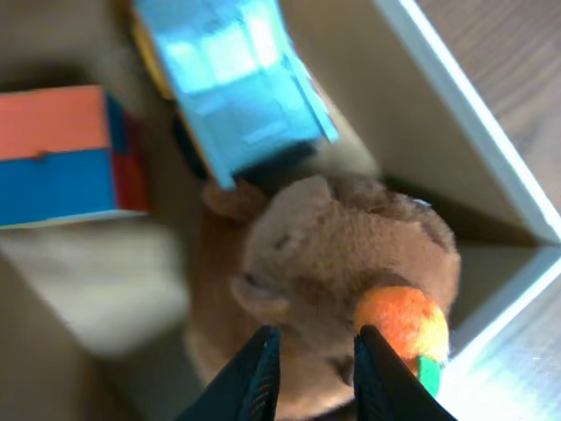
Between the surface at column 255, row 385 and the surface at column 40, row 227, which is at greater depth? surface at column 40, row 227
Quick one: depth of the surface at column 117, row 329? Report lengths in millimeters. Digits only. 201
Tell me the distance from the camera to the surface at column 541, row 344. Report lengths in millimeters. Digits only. 225
